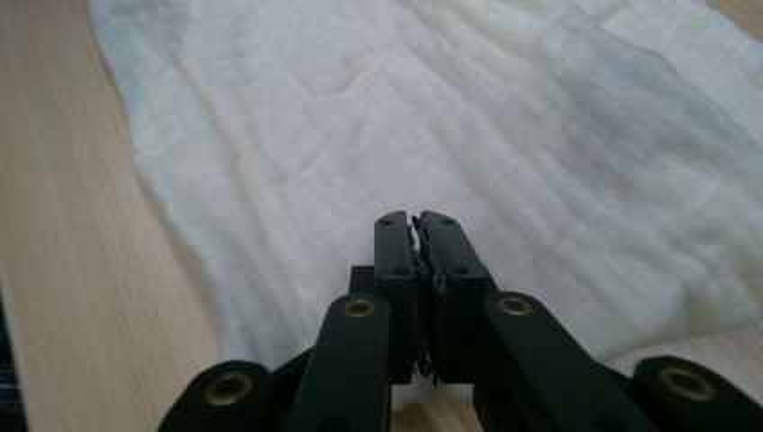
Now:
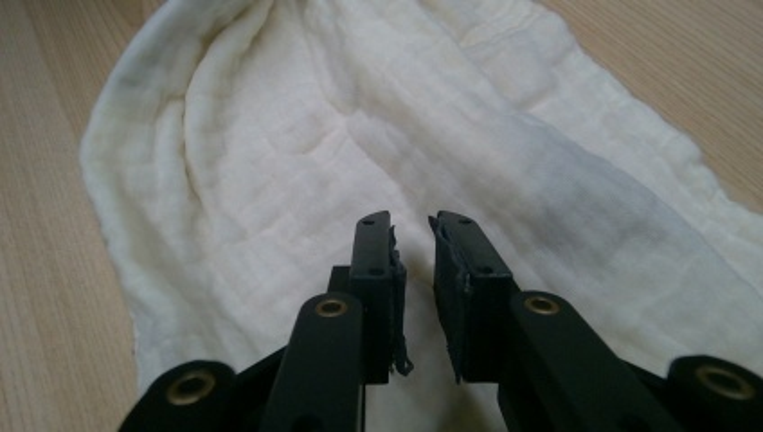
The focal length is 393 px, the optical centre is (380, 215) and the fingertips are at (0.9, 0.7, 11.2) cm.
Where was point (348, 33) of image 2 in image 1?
out of view
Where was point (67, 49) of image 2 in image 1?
out of view
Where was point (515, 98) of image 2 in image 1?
[590, 12]
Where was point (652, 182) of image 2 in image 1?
[724, 89]
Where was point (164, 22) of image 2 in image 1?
out of view
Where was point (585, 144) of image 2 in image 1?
[659, 55]
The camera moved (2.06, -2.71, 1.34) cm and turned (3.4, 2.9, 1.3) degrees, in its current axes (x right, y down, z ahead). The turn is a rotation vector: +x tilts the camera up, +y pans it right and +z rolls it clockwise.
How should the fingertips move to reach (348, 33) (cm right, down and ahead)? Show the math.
Same point in image 1: out of view, so can't triangulate
Estimated depth ≈ 14.9 cm
Right of the camera = (x - centre x) × depth / focal length = (348 - 380) × 14.9 / 393 = -1.2 cm
Down from the camera = (y - centre y) × depth / focal length = (33 - 215) × 14.9 / 393 = -6.9 cm
From the fingertips = (right, down, depth) - fingertips = (-1.2, -6.9, 14.9) - (0.9, 0.7, 11.2) = (-2.1, -7.6, 3.7) cm
Between the fingers? no
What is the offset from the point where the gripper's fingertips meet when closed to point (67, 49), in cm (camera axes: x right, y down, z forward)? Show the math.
Same point in image 1: out of view, so can't triangulate
Estimated depth ≈ 16.0 cm
Right of the camera ≈ -12.9 cm
Down from the camera ≈ -6.9 cm
From the fingertips = (right, down, depth) - fingertips = (-12.9, -6.9, 16.0) - (0.9, 0.7, 11.2) = (-13.8, -7.6, 4.8) cm
Between the fingers? no
